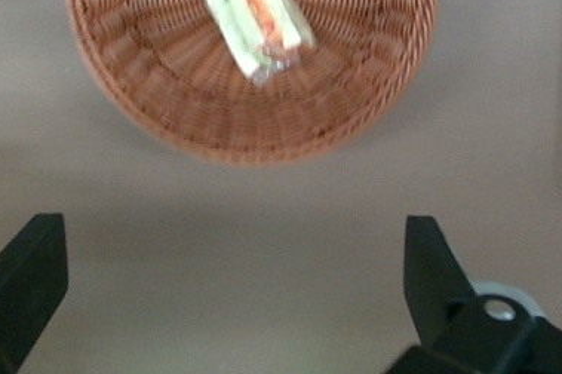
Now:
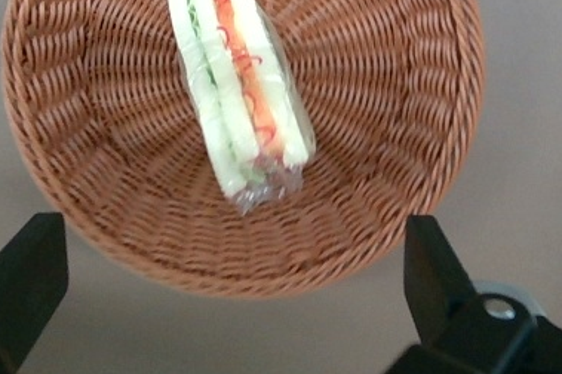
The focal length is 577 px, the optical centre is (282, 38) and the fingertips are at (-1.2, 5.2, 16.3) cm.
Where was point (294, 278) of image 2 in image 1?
[316, 142]
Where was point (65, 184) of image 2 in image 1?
[133, 97]
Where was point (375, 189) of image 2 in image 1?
[369, 67]
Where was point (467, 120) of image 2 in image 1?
[429, 0]
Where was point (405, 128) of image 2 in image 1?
[386, 16]
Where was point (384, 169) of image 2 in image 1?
[375, 51]
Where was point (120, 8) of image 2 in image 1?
out of view
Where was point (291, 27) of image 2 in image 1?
out of view
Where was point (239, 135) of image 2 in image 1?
[248, 31]
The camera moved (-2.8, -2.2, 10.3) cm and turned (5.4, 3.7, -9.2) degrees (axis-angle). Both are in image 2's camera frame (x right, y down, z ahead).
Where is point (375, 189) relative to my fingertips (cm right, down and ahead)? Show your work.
Match in image 1: (369, 67)
Lens distortion: small
With the camera's turn undone = (369, 67) rotated by (-5.4, -3.7, 9.2) degrees = (322, 132)
Parallax in y = 132 - 189 = -57 px
Pixels from centre = 132 - 38 = 94 px
Depth = (focal length * move down - pixels from centre * move ahead) / parallax = (577 * (-2.2) - 94 * 10.3) / (-57) = (-1269.4 - 968.2) / (-57) = -2237.6 / (-57) = 39.3 cm
Right of the camera = (x - centre x) * depth / focal length = (375 - 282) * 39.3 / 577 = 6.3 cm
Down from the camera = (y - centre y) * depth / focal length = (189 - 38) * 39.3 / 577 = 10.3 cm
From the fingertips = (right, down, depth) - fingertips = (6.3, 10.3, 39.3) - (-1.2, 5.2, 16.3) = (7.5, 5.1, 23.0) cm
Between the fingers? no
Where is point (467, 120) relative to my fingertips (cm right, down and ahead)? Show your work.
Match in image 1: (429, 0)
Lens distortion: small
With the camera's turn undone = (429, 0) rotated by (-5.4, -3.7, 9.2) degrees = (390, 75)
Parallax in x = 390 - 467 = -77 px
Pixels from centre = 390 - 282 = 108 px
Depth = (focal length * move right - pixels from centre * move ahead) / parallax = (577 * (-2.8) - 108 * 10.3) / (-77) = (-1615.6 - 1112.4) / (-77) = -2728 / (-77) = 35.4 cm
Right of the camera = (x - centre x) * depth / focal length = (467 - 282) * 35.4 / 577 = 11.4 cm
Down from the camera = (y - centre y) * depth / focal length = (120 - 38) * 35.4 / 577 = 5.0 cm
From the fingertips = (right, down, depth) - fingertips = (11.4, 5.0, 35.4) - (-1.2, 5.2, 16.3) = (12.6, -0.2, 19.1) cm
Between the fingers? no
